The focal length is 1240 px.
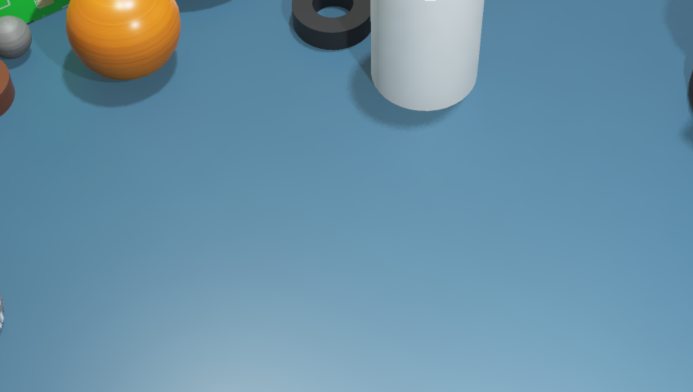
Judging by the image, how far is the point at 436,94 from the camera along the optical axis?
90.2 centimetres

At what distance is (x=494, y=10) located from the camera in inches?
38.52

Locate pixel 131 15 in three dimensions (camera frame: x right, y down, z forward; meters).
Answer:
(-0.153, -0.128, 0.882)

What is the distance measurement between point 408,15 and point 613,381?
0.278 metres

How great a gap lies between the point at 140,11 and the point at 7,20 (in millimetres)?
120

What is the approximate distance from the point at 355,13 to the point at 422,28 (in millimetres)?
116

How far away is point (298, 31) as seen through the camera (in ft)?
3.149

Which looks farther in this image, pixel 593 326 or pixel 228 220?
pixel 228 220

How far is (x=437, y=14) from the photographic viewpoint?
0.838 metres

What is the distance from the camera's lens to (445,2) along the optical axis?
32.67 inches

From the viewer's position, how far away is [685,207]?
2.816ft

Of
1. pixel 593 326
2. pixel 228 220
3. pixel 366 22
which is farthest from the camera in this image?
pixel 366 22

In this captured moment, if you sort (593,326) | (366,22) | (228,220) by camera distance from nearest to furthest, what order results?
(593,326) → (228,220) → (366,22)

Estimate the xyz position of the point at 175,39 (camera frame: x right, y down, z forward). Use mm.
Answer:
(-126, -116, 915)

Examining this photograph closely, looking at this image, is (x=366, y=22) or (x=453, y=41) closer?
(x=453, y=41)

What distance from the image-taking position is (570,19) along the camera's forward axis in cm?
97.1

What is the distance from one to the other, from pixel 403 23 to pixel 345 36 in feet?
0.340

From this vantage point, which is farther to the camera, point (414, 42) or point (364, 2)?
point (364, 2)

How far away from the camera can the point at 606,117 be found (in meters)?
0.909

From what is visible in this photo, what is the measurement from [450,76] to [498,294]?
0.170 meters

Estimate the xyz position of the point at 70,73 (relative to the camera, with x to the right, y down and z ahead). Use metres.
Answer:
(-0.211, -0.094, 0.946)

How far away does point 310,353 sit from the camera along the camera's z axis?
2.604ft

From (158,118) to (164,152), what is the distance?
3.3 centimetres
